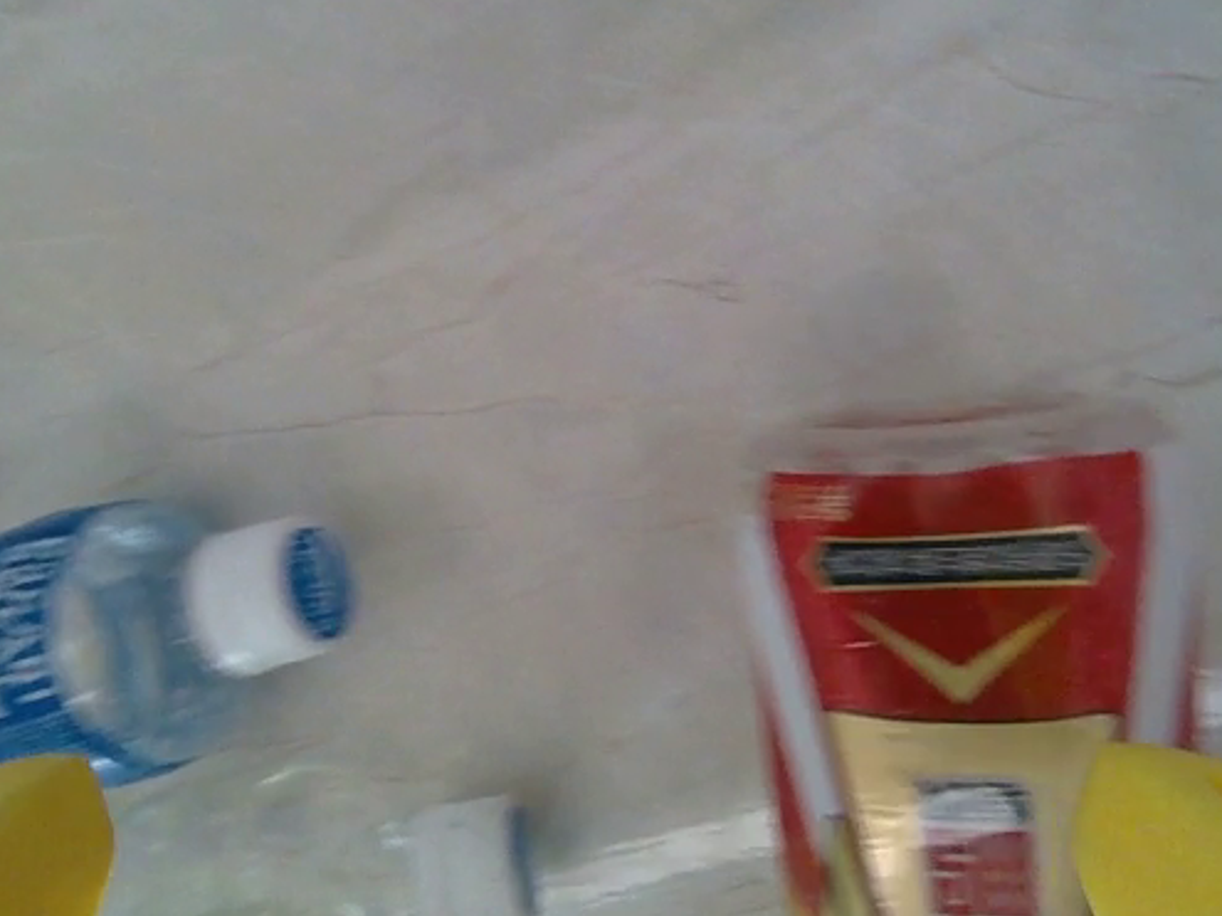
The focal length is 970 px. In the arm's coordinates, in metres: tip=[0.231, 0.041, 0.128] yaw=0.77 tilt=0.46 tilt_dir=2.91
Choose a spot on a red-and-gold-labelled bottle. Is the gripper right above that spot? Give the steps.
Red-and-gold-labelled bottle: pixel (954, 682)
Where the gripper would land: (731, 554)
Offset right in the picture ≈ 0.039 m
Offset up in the picture ≈ -0.004 m
Picture right, in the arm's axes = (cos(yaw), sin(yaw)) = (cos(0.77), sin(0.77)) = (0.718, 0.696)
Picture up, in the arm's axes = (-sin(yaw), cos(yaw)) = (-0.696, 0.718)
Move = offset right * picture right + offset up * picture up = 0.039 * (0.718, 0.696) + (-0.004) * (-0.696, 0.718) = (0.031, 0.024) m
Target = tip + move = (0.231, 0.041) + (0.031, 0.024) = (0.262, 0.065) m
Distance to move = sqrt(0.031^2 + 0.024^2) = 0.039 m
Lined up (within 0.02 m)? 0.039 >= 0.02, so no
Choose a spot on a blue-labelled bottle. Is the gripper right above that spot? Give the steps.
Blue-labelled bottle: pixel (53, 640)
Where the gripper would land: (731, 554)
Offset right in the picture ≈ -0.126 m
Offset up in the picture ≈ -0.011 m
Picture right, in the arm's axes = (cos(yaw), sin(yaw)) = (cos(0.77), sin(0.77)) = (0.718, 0.696)
Picture up, in the arm's axes = (-sin(yaw), cos(yaw)) = (-0.696, 0.718)
Move = offset right * picture right + offset up * picture up = -0.126 * (0.718, 0.696) + (-0.011) * (-0.696, 0.718) = (-0.083, -0.096) m
Target = tip + move = (0.231, 0.041) + (-0.083, -0.096) = (0.148, -0.055) m
Distance to move = sqrt((-0.083)^2 + (-0.096)^2) = 0.127 m
Lined up (within 0.02 m)? 0.127 >= 0.02, so no
